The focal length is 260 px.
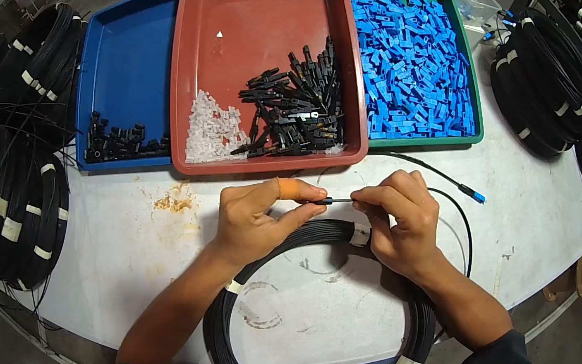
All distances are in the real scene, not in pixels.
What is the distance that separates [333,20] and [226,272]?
0.390 meters

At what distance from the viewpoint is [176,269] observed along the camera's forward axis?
31.8cm

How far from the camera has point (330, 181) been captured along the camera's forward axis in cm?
35.7

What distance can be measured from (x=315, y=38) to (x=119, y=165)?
0.379 metres

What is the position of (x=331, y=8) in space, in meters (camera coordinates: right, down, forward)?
(0.067, -0.283, 0.344)

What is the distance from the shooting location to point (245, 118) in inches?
14.40

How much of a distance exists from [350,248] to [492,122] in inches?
15.01

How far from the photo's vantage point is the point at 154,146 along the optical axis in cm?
36.4

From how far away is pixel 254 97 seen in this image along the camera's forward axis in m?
0.357

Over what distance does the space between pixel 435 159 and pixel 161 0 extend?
1.777ft

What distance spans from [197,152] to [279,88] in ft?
0.498

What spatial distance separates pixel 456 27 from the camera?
0.324 m

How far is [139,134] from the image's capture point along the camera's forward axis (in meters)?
0.361

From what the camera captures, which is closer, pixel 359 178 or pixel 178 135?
pixel 178 135

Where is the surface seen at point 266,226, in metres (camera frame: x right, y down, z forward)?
(-0.024, 0.044, 0.248)

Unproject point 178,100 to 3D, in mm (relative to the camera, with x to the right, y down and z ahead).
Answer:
(-155, -110, 315)

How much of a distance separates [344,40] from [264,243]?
1.038ft

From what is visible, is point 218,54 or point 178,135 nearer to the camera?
point 178,135

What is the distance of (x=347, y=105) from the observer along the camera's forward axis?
357 mm

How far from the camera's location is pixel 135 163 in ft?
1.137
